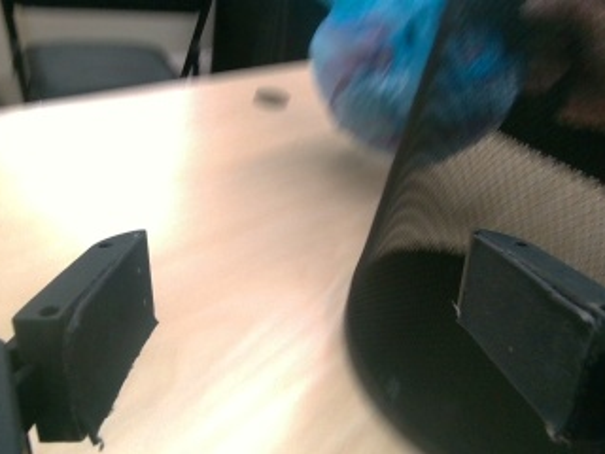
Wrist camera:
Prompt: What is the true 3D distance from the surface at (295, 72) to the surface at (116, 174)? (in centimeters) Number only.
Response: 39.2

Prompt: At which pixel can you see the bag, and how far away, in centimeters?
Response: (394, 65), 31.5 cm

Prompt: In three-dimensional space, how far apart are the surface at (59, 294) and the surface at (69, 434)? (in centimeters) Number only.
Response: 2.3

